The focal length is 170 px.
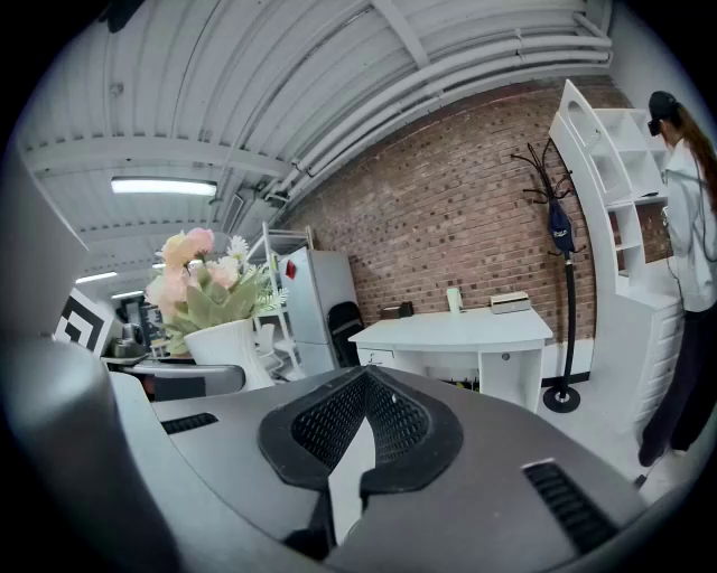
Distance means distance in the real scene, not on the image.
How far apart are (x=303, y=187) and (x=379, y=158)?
1026mm

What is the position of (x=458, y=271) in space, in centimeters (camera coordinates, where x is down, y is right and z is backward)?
(-11.7, 75.1, -122.8)

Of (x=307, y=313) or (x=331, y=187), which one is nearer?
(x=307, y=313)

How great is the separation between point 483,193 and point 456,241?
16.83 inches

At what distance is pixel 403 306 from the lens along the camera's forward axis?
145.9cm

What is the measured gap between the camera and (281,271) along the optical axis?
62.31 inches

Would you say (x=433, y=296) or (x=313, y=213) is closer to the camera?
(x=433, y=296)

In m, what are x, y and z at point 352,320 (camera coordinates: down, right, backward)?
(0.339, -0.108, -1.635)

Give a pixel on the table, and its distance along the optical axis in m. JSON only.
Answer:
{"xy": [459, 330], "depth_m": 0.878}

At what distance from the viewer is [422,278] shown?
141.1 centimetres

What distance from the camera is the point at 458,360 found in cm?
121.5

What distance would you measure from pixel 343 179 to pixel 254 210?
59.72 inches

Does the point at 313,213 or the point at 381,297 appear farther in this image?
the point at 313,213

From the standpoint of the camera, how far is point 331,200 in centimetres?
190.4

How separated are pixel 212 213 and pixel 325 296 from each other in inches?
111.58

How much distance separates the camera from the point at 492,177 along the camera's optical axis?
37.17 inches

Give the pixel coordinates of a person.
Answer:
[689, 223]

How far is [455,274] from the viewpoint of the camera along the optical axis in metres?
1.247

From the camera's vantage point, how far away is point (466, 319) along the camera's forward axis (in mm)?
1012
